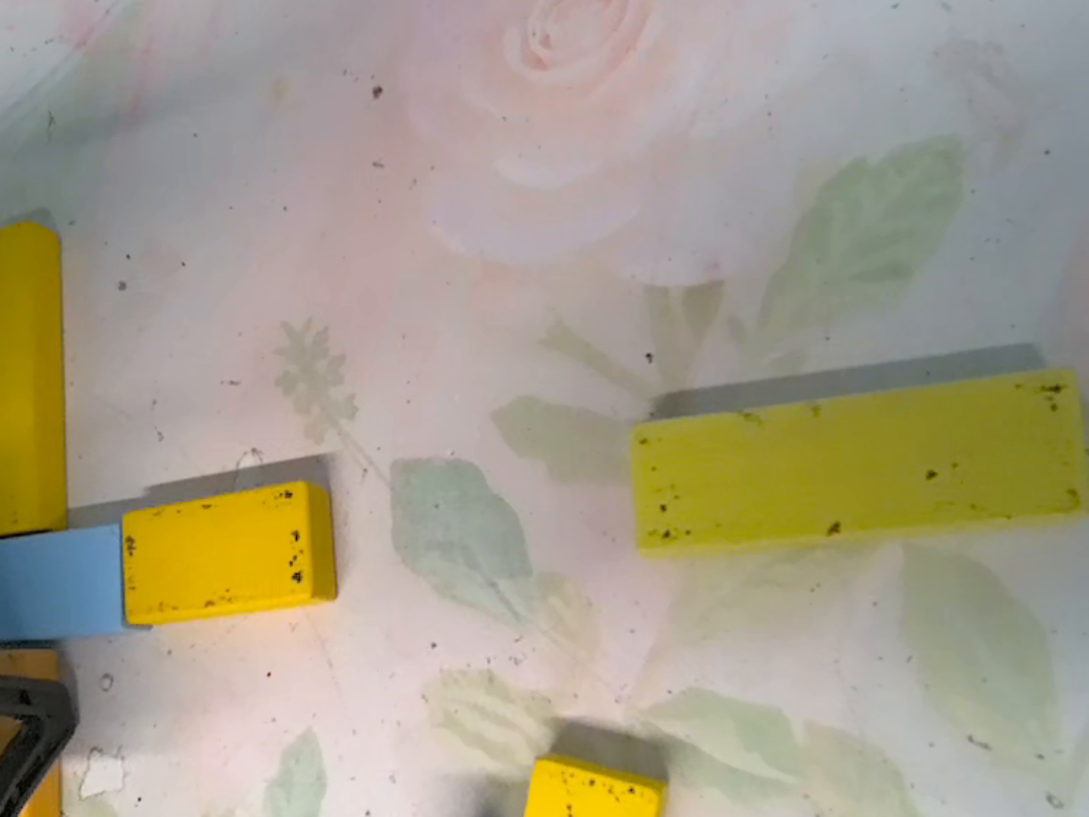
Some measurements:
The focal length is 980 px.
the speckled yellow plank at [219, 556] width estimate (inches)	1.2
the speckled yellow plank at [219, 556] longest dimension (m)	0.061
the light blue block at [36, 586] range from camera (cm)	28.4
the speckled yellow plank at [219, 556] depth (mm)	262
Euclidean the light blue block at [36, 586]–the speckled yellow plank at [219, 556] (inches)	2.4
